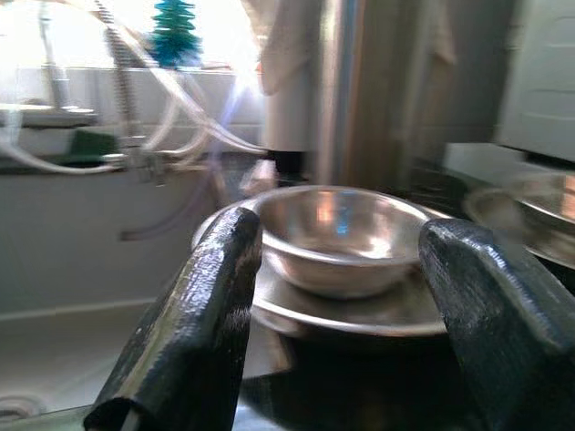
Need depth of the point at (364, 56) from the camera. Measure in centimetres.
34.8 cm
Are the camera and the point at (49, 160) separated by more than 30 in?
no
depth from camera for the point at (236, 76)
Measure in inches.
21.2 in
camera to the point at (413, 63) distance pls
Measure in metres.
0.358 m
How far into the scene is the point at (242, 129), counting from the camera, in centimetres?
56.5 cm
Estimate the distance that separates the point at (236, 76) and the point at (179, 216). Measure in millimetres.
225 mm
